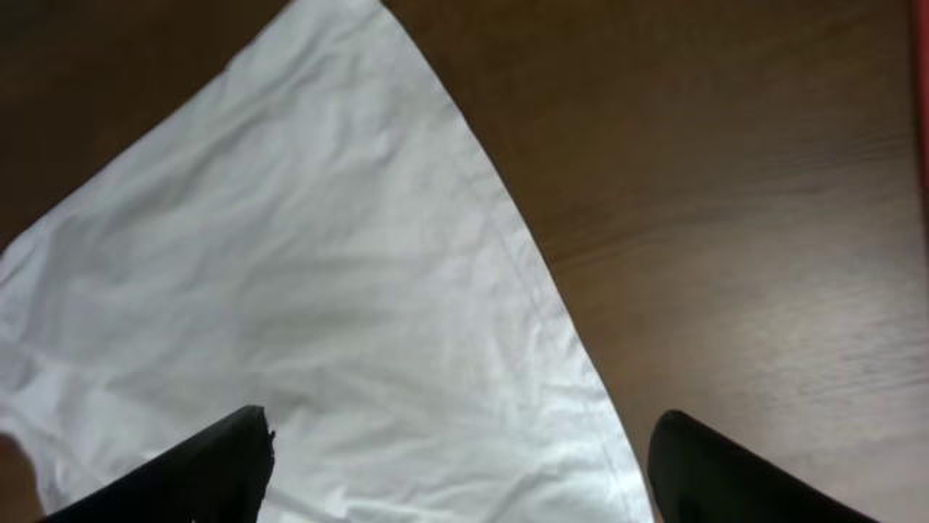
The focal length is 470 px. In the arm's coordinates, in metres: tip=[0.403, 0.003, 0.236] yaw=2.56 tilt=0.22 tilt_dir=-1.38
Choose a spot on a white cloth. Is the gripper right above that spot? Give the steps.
White cloth: pixel (288, 268)
Going straight down, the gripper lands at: (515, 215)
Gap right in the picture: about -0.176 m
Gap up in the picture: about -0.047 m
Picture right, in the arm's axes = (cos(yaw), sin(yaw)) = (cos(2.56), sin(2.56)) = (-0.836, 0.549)
Picture up, in the arm's axes = (-sin(yaw), cos(yaw)) = (-0.549, -0.836)
Move = gap right * picture right + gap up * picture up = -0.176 * (-0.836, 0.549) + (-0.047) * (-0.549, -0.836) = (0.173, -0.057) m
Target = tip + move = (0.403, 0.003) + (0.173, -0.057) = (0.576, -0.054) m
Length of the move = sqrt(0.173^2 + (-0.057)^2) = 0.182 m
Lined up (within 0.02 m)? 0.182 >= 0.02, so no
